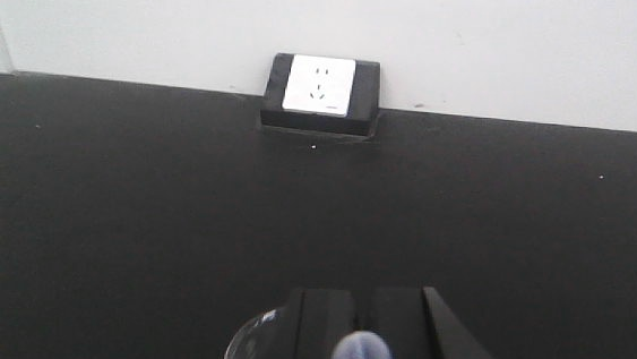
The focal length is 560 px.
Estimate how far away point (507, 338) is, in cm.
43.7
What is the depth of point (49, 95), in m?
0.776
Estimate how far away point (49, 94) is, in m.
0.779
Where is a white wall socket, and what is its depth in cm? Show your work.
Pixel: (320, 80)
Edges: (287, 80), (351, 88)
Apparent span = sqrt((351 - 287)^2 + (88 - 80)^2) = 64 px
Actual span ≈ 8.5 cm
Depth = focal length * actual span / apparent span = 560 * 8.5 / 64 = 74.4 cm
